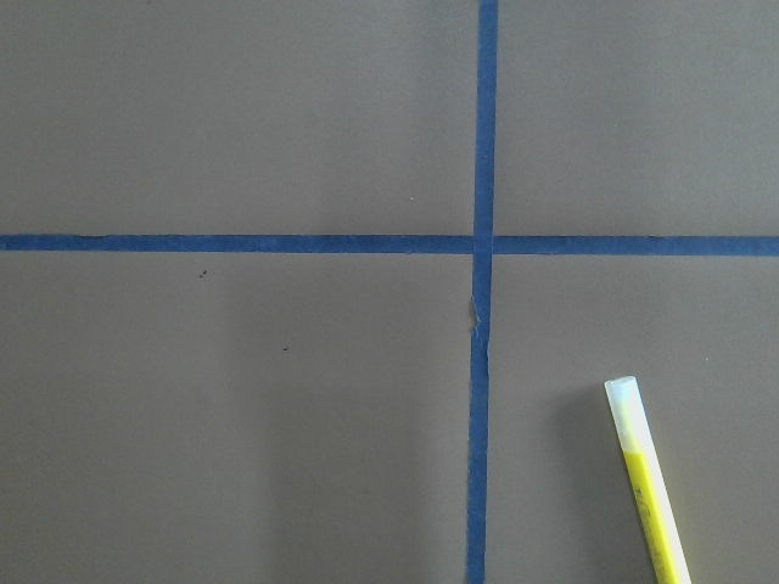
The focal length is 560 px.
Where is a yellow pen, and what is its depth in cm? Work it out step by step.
Pixel: (626, 404)
Edge pixels: (632, 486), (662, 478)
Span in the image = √((662 - 632)² + (486 - 478)²) = 31 px
Physical span ≈ 1.5 cm
Distance from the camera = focal length · physical span / span in the image = 560 · 1.5 / 31 = 27.1 cm
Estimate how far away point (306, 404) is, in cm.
32.0
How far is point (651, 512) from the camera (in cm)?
28.7
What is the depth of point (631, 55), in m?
0.294
